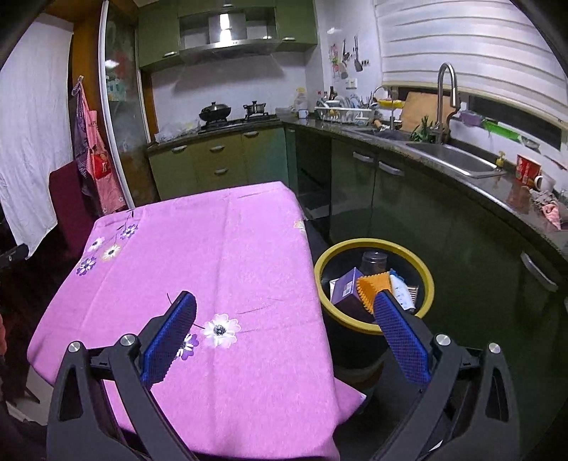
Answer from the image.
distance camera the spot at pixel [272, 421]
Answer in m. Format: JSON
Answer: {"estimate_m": 0.15}
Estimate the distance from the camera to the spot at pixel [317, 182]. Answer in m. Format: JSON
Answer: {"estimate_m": 1.42}
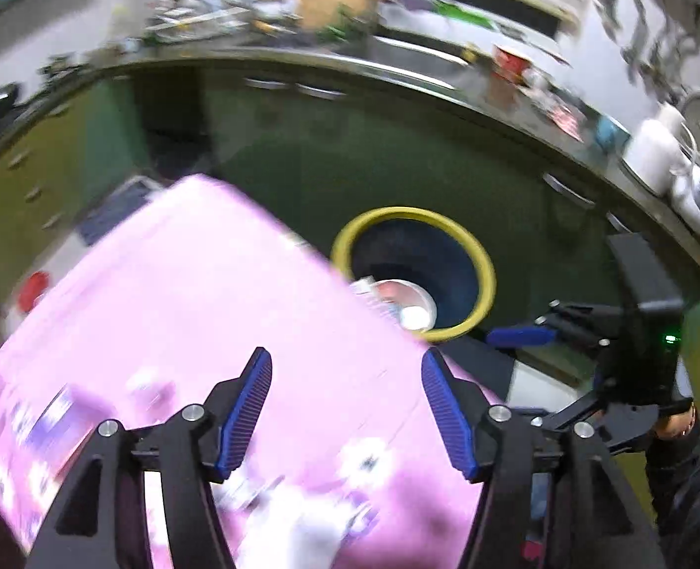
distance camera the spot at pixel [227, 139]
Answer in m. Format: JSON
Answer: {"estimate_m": 0.92}
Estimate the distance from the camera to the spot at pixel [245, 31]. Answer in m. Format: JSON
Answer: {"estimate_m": 0.89}
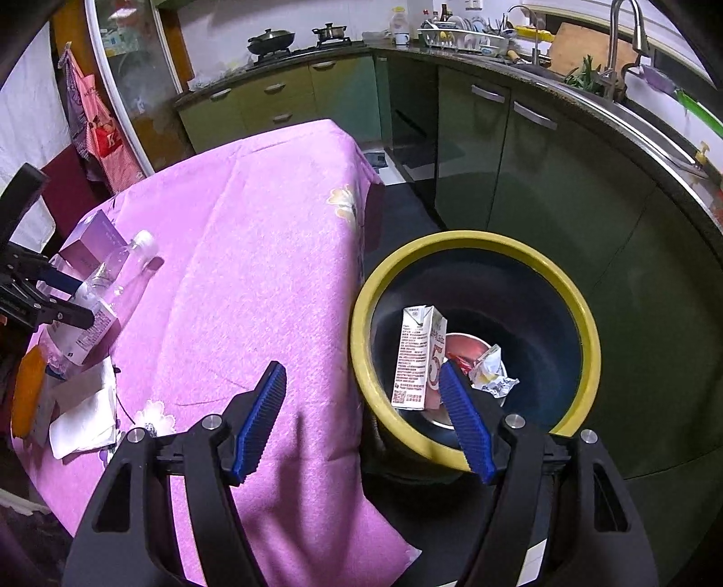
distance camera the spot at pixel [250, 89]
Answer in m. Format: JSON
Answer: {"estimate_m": 1.22}
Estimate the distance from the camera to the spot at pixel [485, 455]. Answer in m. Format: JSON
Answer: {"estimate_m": 0.06}
